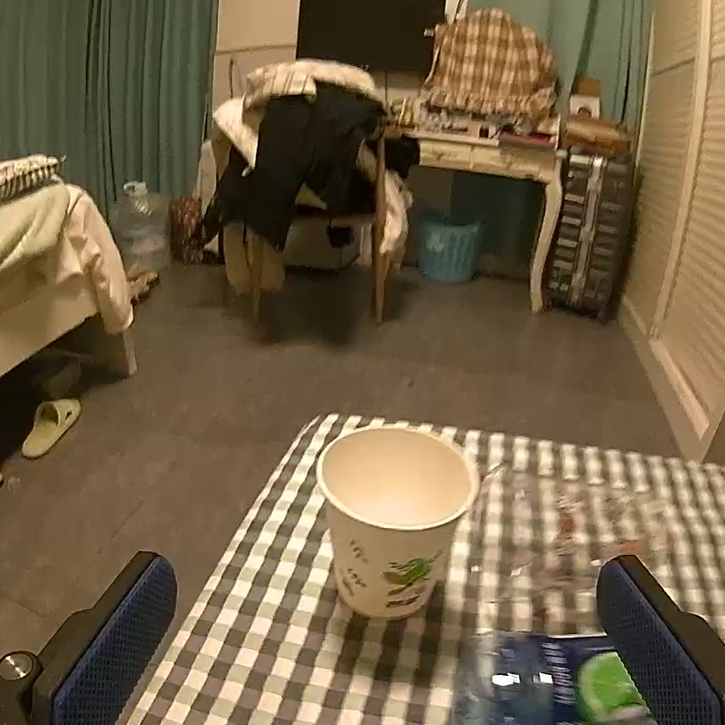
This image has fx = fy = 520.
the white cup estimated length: 0.092 m
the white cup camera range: 0.247 m
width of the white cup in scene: 0.062 m
